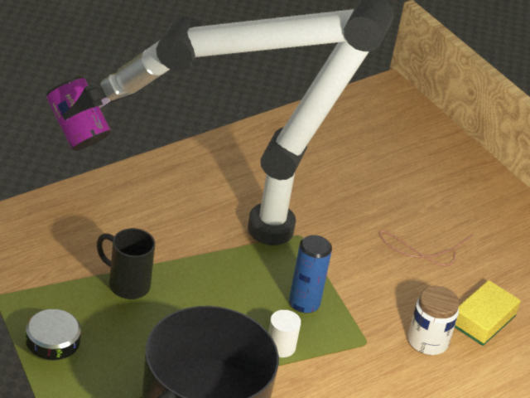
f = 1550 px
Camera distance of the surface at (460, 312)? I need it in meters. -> 2.55 m
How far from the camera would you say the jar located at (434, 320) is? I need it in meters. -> 2.47 m
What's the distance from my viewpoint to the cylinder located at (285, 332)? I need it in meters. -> 2.44 m
